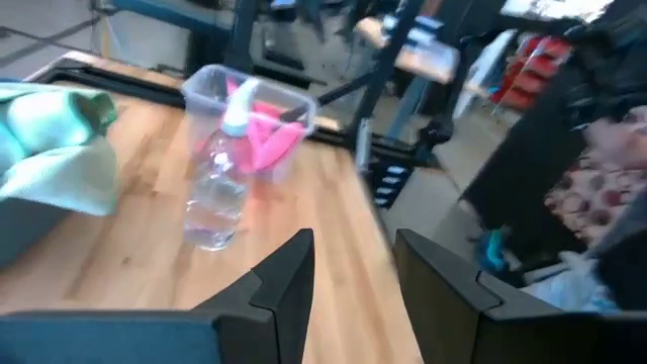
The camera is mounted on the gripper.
Q: how far sideways is the green towel at <57, 153> from the tool tip
[A] 12.2 inches to the left
[B] 12.2 inches to the right
A: A
Q: Would moving the gripper 20 inches in its pointing direction leave it still before the green towel at <57, 153>?
[A] No
[B] Yes
A: A
